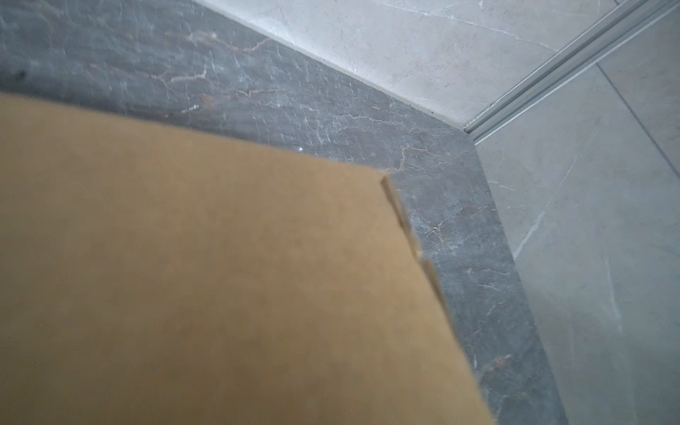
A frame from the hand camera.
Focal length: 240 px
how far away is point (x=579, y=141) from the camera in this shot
38.0 centimetres
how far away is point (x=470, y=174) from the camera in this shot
42.8 centimetres
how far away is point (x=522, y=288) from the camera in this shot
36.8 centimetres
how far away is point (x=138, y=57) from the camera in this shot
22.7 centimetres
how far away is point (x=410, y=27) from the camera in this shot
35.2 centimetres
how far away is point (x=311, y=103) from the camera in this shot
30.9 centimetres
